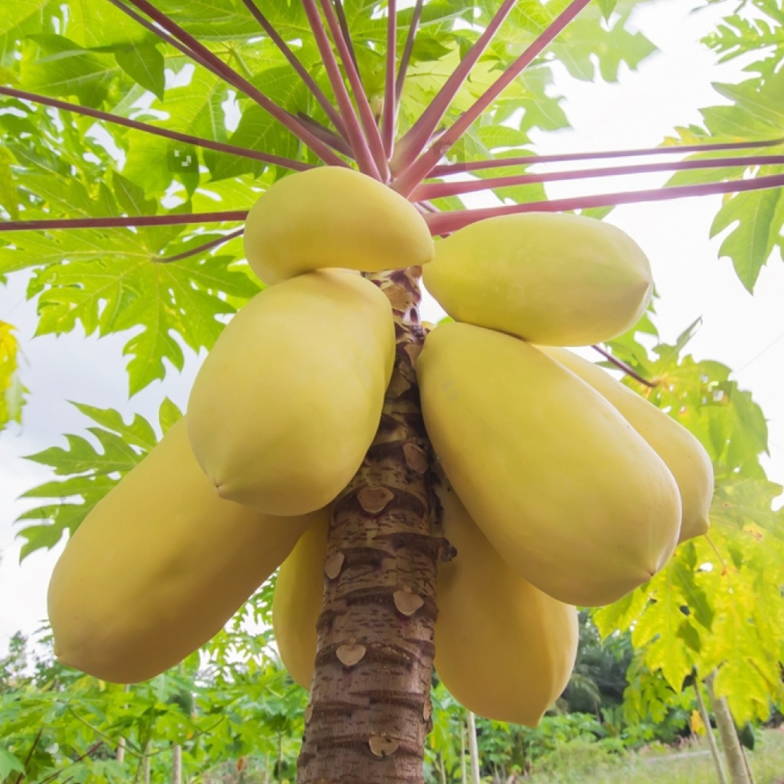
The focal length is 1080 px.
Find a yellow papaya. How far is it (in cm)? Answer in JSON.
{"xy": [546, 464], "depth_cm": 81.8}
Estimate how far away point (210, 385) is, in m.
0.79
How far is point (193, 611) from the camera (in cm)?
90.0
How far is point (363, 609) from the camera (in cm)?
83.6
